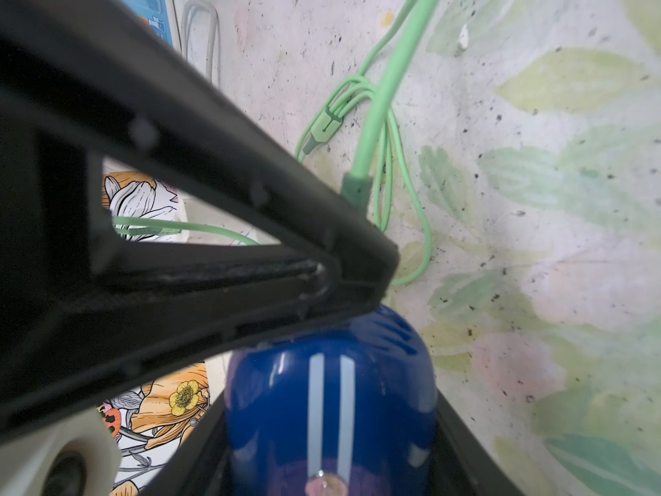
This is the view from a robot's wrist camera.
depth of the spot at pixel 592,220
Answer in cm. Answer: It's 10.8 centimeters away.
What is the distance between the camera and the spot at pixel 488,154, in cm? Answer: Somewhere near 13.2 centimeters.
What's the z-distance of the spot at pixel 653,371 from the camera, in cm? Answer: I'd say 10.3 centimeters.
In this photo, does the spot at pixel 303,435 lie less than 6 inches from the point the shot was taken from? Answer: yep
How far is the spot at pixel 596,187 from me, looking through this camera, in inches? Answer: I'd estimate 4.2 inches.
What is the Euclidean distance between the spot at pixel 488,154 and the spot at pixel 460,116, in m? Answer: Approximately 0.023 meters.
